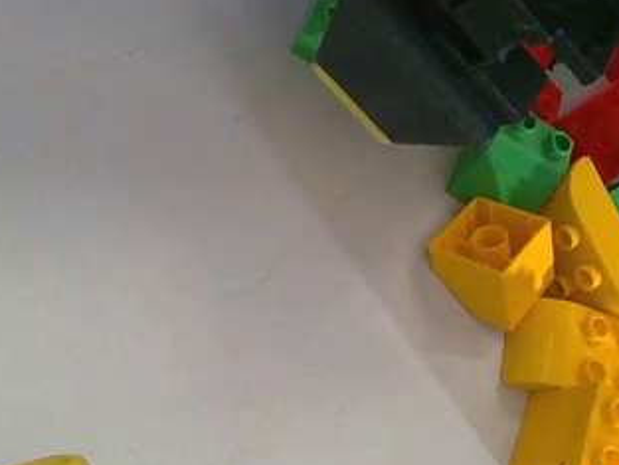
Considering only the image's vertical axis, the way the yellow-orange lego at pixel (493,256) lies from the yellow brick at pixel (568,345) is up.
Horizontal centring requires the yellow-orange lego at pixel (493,256) to move toward the left.
To reach the horizontal middle of the picture, the yellow brick at pixel (568,345) must slide left.
